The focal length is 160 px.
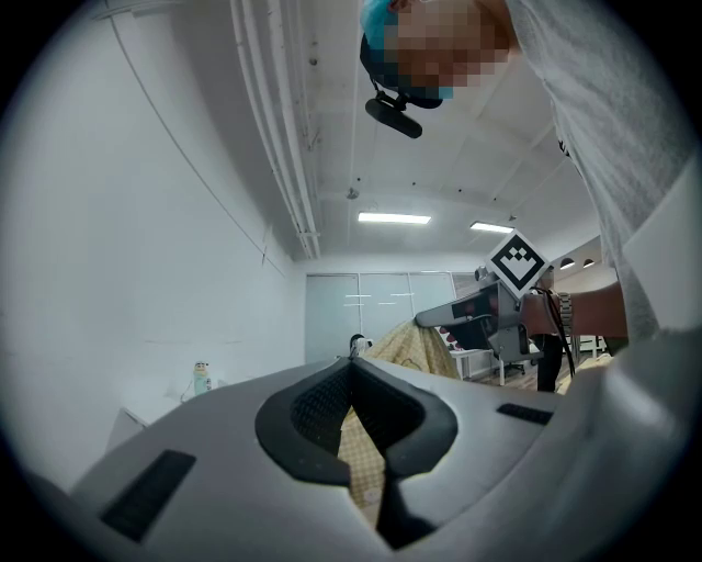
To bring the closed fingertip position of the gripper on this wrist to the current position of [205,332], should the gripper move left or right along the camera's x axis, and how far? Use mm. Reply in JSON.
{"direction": "left", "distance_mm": 1057}

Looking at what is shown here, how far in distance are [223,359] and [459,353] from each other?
292.0 cm

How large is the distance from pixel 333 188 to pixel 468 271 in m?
3.794

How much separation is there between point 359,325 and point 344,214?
93.96 inches

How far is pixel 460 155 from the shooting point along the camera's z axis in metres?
2.200

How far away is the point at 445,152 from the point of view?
2.190 metres

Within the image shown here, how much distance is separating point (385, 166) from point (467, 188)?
1929 mm

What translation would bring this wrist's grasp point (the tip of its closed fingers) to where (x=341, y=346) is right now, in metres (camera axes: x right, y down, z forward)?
(-0.142, 1.241, 2.922)

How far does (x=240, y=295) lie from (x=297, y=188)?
55.72 inches

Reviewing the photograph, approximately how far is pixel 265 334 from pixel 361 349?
130.8 centimetres

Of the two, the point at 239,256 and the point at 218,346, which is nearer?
the point at 218,346

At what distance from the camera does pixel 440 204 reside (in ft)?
10.048

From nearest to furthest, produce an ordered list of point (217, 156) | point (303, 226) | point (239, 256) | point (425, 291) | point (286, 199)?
1. point (217, 156)
2. point (239, 256)
3. point (286, 199)
4. point (303, 226)
5. point (425, 291)

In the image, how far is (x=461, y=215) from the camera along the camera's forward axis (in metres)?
3.301

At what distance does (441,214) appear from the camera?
3333 mm

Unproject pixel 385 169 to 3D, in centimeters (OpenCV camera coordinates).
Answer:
(66.5, -197.5, 263.9)

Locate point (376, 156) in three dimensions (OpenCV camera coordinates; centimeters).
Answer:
(47.3, -206.4, 239.9)

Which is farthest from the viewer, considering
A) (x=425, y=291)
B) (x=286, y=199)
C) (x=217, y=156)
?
(x=425, y=291)

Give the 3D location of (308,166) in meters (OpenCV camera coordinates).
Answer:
(-0.548, -1.549, 1.991)

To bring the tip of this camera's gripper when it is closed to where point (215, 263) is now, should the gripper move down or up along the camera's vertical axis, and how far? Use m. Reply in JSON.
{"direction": "up", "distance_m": 0.173}

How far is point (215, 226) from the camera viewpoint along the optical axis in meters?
1.104

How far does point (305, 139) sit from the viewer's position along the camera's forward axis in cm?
161.6

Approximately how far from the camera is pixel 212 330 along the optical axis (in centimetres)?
103.8

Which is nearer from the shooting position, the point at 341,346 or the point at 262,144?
the point at 262,144

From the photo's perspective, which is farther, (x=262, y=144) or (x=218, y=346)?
(x=262, y=144)

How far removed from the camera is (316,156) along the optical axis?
239.0 centimetres

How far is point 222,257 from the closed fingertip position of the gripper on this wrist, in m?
1.570
